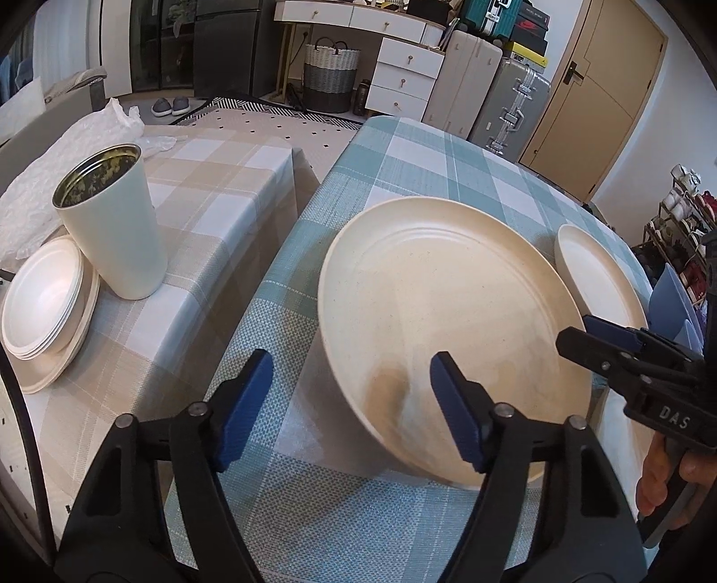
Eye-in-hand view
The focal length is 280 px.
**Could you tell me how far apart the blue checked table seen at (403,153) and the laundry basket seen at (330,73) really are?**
73.3 in

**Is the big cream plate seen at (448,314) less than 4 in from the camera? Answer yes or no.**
no

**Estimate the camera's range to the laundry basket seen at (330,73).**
64.7 in

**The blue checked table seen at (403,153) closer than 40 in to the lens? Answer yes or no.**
yes

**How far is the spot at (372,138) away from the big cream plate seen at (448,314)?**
12.5 in

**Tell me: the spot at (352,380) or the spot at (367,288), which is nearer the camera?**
the spot at (352,380)

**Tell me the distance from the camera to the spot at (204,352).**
13.7 in

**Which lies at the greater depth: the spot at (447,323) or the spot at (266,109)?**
the spot at (266,109)

